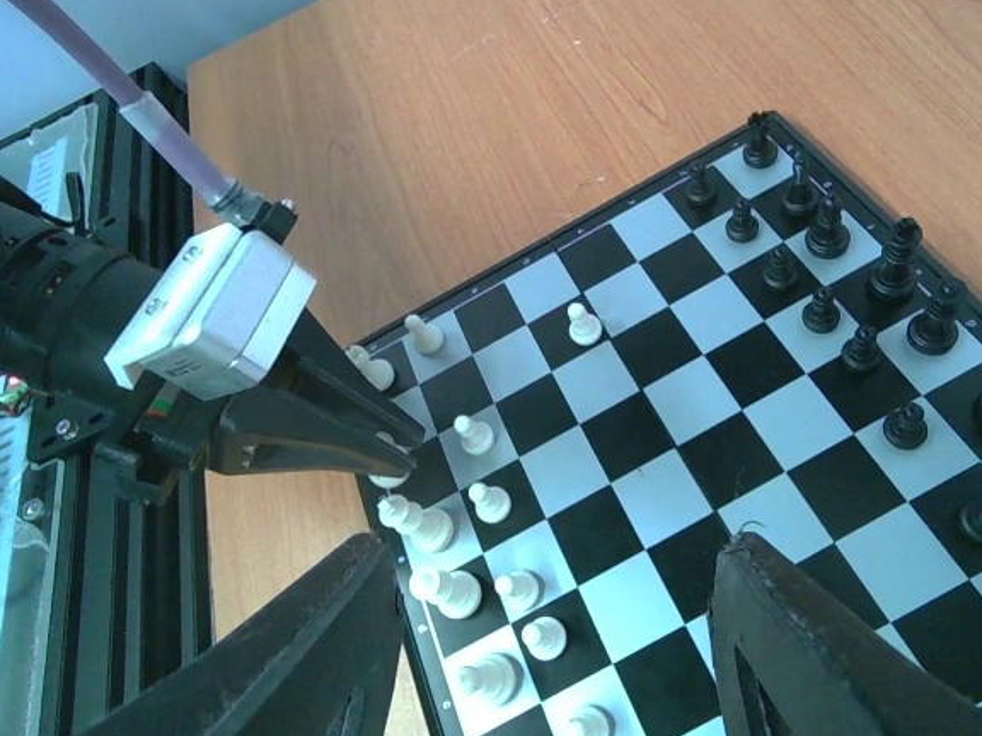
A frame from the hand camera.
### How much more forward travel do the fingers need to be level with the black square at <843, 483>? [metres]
Around 0.140 metres.

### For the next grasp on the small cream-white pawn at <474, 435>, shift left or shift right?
Left.

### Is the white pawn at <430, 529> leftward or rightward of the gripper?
Left.

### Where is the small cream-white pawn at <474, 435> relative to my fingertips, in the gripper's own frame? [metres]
0.037 metres left, 0.103 metres down, 0.183 metres forward.

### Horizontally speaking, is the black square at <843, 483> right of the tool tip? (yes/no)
Yes.

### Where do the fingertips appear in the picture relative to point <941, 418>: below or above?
Below.

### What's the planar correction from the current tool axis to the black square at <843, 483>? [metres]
0.113 metres right, 0.094 metres down.

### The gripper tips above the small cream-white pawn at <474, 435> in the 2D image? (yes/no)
No.

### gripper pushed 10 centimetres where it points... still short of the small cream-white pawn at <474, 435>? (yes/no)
Yes.

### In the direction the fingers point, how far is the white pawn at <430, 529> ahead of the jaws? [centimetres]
Around 15.0 centimetres.

